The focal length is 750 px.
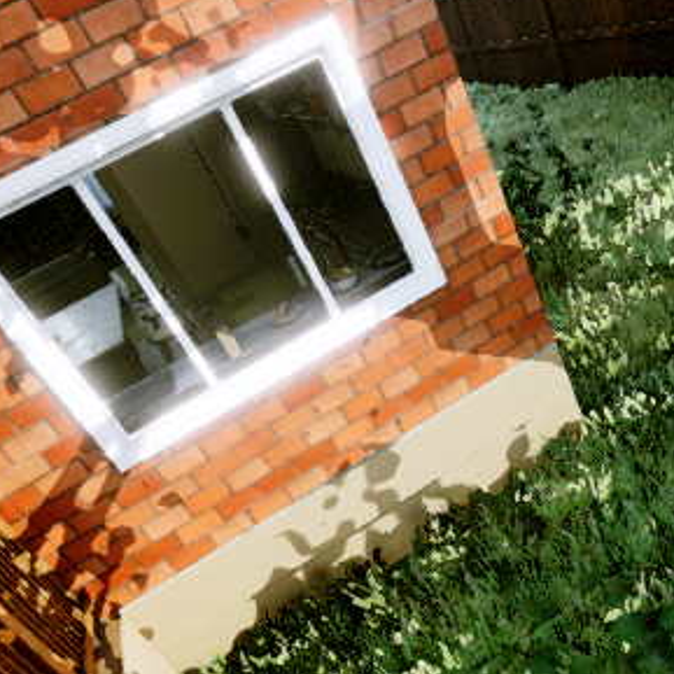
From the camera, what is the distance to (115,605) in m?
4.22

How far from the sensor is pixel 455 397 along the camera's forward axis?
14.6 feet

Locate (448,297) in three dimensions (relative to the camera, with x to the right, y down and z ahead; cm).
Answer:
(66, -21, 428)

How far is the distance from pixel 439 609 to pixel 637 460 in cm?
147

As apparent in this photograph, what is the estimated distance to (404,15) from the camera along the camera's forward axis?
384cm

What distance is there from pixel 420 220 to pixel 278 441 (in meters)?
1.44

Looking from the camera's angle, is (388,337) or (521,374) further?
(521,374)

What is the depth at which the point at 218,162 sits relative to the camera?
28.2 ft

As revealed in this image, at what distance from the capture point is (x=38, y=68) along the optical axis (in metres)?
3.53

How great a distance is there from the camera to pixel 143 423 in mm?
4146

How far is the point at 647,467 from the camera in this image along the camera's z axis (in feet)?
13.6

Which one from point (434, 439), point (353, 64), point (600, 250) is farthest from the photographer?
point (600, 250)

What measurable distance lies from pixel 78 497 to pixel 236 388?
3.20ft

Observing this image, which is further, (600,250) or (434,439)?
(600,250)

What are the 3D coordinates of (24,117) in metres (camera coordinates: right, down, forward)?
(-1.26, -0.87, 3.56)

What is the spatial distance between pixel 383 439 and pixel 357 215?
189 cm

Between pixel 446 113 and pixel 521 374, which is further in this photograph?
pixel 521 374

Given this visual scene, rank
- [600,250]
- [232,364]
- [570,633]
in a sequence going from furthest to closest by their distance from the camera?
[600,250]
[232,364]
[570,633]

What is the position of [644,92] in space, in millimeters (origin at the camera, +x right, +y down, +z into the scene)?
(4327, -3360, 10452)

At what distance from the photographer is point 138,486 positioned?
409 centimetres

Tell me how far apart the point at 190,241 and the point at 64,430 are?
5.03 meters

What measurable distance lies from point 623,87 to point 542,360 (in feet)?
26.1

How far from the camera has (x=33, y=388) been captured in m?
3.83
